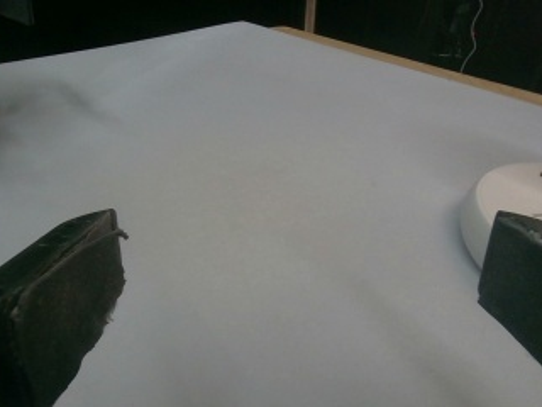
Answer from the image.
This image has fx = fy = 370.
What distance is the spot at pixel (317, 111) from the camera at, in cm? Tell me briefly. In this image, the depth of the spot at pixel (317, 111) is roughly 36.5 centimeters.
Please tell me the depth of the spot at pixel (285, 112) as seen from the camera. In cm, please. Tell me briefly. The distance from the camera to the spot at pixel (285, 112) is 35.9 centimeters.
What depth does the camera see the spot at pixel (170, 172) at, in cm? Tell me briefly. In camera coordinates, the spot at pixel (170, 172) has a depth of 27.7 centimeters.
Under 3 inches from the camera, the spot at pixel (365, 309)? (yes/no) No.
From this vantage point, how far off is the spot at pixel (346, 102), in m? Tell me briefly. From the viewpoint of this photo, the spot at pixel (346, 102) is 0.381 meters away.
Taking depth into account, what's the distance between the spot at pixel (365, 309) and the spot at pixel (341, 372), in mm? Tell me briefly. distance from the spot at pixel (365, 309) to the spot at pixel (341, 372) is roughly 36 millimeters
